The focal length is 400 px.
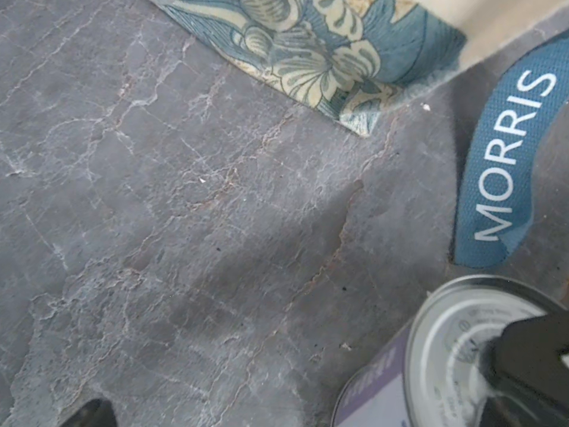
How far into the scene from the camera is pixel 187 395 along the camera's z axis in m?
0.185

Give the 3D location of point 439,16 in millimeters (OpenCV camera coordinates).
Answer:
(48, -58, 120)

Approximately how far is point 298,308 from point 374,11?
0.126m

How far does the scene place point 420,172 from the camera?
20.9cm

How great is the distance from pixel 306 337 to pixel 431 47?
5.15 inches

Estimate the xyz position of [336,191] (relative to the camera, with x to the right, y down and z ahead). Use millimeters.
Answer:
(26, -11, 201)

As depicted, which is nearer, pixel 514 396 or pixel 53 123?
pixel 514 396

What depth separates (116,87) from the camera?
0.616 feet

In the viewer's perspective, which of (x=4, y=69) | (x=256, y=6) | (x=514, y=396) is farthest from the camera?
(x=4, y=69)

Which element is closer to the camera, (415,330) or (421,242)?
(415,330)

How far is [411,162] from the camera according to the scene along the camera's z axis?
0.683 feet

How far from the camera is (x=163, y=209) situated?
18.8 cm

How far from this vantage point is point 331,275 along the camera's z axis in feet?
0.650

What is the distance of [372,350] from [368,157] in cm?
9.0

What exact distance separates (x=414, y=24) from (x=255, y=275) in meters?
0.121

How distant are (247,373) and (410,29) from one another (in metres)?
0.152

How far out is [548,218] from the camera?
219 millimetres

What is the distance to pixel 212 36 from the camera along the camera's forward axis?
18.7cm

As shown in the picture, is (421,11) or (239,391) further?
(239,391)

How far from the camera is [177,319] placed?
186mm

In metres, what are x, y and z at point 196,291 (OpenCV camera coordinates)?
(-0.040, 0.033, 0.188)

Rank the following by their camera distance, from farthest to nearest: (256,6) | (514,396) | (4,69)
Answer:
1. (4,69)
2. (256,6)
3. (514,396)

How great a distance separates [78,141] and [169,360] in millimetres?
102
